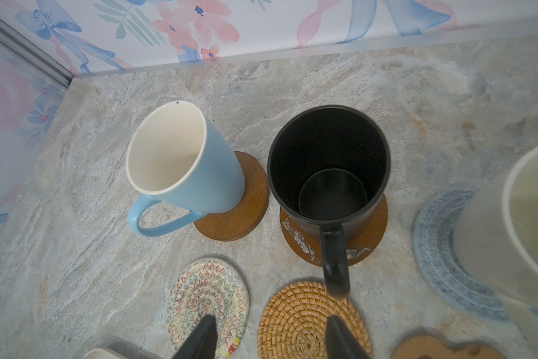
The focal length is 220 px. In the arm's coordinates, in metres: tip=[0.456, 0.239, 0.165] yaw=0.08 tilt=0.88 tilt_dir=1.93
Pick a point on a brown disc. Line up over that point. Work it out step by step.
Brown disc: pixel (290, 340)
Going straight down, the gripper lands at: (313, 306)
Gap right in the picture ≈ -0.024 m
Gap up in the picture ≈ -0.029 m
Picture right, in the arm's axes = (cos(yaw), sin(yaw)) = (cos(0.08), sin(0.08)) = (0.997, 0.080)
Picture up, in the arm's axes = (-sin(yaw), cos(yaw)) = (-0.080, 0.997)
Move = gap right × picture right + gap up × picture up = -0.024 × (0.997, 0.080) + (-0.029) × (-0.080, 0.997) = (-0.022, -0.031) m
New position = tip + move = (0.456, 0.239) + (-0.022, -0.031) = (0.434, 0.208) m
Distance to move = √((-0.022)² + (-0.031)²) = 0.038 m
Lined up already (within 0.02 m)? 0.038 ≥ 0.02, so no
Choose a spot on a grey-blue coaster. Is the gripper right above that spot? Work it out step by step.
Grey-blue coaster: pixel (450, 281)
Going straight down, the gripper lands at: (313, 306)
Gap right in the picture ≈ 0.119 m
Gap up in the picture ≈ 0.020 m
Picture right, in the arm's axes = (cos(yaw), sin(yaw)) = (cos(0.08), sin(0.08)) = (0.997, 0.080)
Picture up, in the arm's axes = (-sin(yaw), cos(yaw)) = (-0.080, 0.997)
Move = gap right × picture right + gap up × picture up = 0.119 × (0.997, 0.080) + 0.020 × (-0.080, 0.997) = (0.117, 0.029) m
New position = tip + move = (0.456, 0.239) + (0.117, 0.029) = (0.573, 0.268) m
Distance to move = √(0.117² + 0.029²) = 0.121 m
Lined up (within 0.02 m)? 0.121 ≥ 0.02, so no
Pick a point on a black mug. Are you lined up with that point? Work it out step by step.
Black mug: pixel (328, 159)
Going straight down, the gripper lands at: (313, 306)
Gap right in the picture ≈ 0.029 m
Gap up in the picture ≈ 0.128 m
Picture right, in the arm's axes = (cos(yaw), sin(yaw)) = (cos(0.08), sin(0.08)) = (0.997, 0.080)
Picture up, in the arm's axes = (-sin(yaw), cos(yaw)) = (-0.080, 0.997)
Move = gap right × picture right + gap up × picture up = 0.029 × (0.997, 0.080) + 0.128 × (-0.080, 0.997) = (0.019, 0.130) m
New position = tip + move = (0.456, 0.239) + (0.019, 0.130) = (0.475, 0.369) m
Distance to move = √(0.019² + 0.130²) = 0.131 m
Lined up (within 0.02 m)? 0.131 ≥ 0.02, so no
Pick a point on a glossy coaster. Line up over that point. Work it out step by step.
Glossy coaster: pixel (306, 246)
Going straight down, the gripper lands at: (313, 306)
Gap right in the picture ≈ -0.003 m
Gap up in the picture ≈ 0.053 m
Picture right, in the arm's axes = (cos(yaw), sin(yaw)) = (cos(0.08), sin(0.08)) = (0.997, 0.080)
Picture up, in the arm's axes = (-sin(yaw), cos(yaw)) = (-0.080, 0.997)
Move = gap right × picture right + gap up × picture up = -0.003 × (0.997, 0.080) + 0.053 × (-0.080, 0.997) = (-0.007, 0.053) m
New position = tip + move = (0.456, 0.239) + (-0.007, 0.053) = (0.449, 0.292) m
Distance to move = √((-0.007)² + 0.053²) = 0.053 m
Lined up already (within 0.02 m)? 0.053 ≥ 0.02, so no
